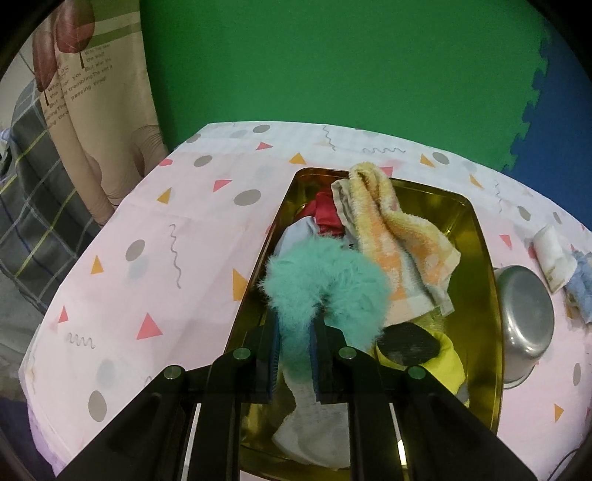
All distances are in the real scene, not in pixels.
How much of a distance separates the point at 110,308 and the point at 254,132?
35.4 cm

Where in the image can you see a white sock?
(315,436)

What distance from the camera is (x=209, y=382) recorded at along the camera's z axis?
0.06 m

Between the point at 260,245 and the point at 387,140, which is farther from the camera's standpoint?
the point at 387,140

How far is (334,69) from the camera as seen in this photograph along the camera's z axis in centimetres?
28.2

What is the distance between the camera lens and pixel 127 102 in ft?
0.94

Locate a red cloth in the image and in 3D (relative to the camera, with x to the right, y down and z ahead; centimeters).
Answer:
(328,214), at (2.7, -2.9, 17.9)

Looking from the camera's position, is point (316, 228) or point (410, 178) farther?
point (410, 178)

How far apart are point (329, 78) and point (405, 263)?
332 mm

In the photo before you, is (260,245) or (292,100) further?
(292,100)

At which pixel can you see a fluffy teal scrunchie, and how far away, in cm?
[329, 288], 12.2 cm

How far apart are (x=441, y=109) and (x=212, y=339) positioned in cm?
44.0

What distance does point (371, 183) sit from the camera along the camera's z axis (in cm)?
15.0

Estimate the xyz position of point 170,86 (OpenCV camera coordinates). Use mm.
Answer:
(-297, -394, 379)

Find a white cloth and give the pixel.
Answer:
(552, 255)

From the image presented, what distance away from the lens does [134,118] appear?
1.071 ft

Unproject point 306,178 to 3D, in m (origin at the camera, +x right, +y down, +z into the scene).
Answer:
(0.011, -0.067, 0.203)

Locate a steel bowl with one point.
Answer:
(524, 325)

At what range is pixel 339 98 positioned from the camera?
0.32 metres

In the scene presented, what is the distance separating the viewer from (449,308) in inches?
5.73

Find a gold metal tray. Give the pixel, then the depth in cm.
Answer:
(481, 295), 13.2 cm

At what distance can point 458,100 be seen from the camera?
0.768ft

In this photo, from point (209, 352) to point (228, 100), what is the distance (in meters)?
0.46
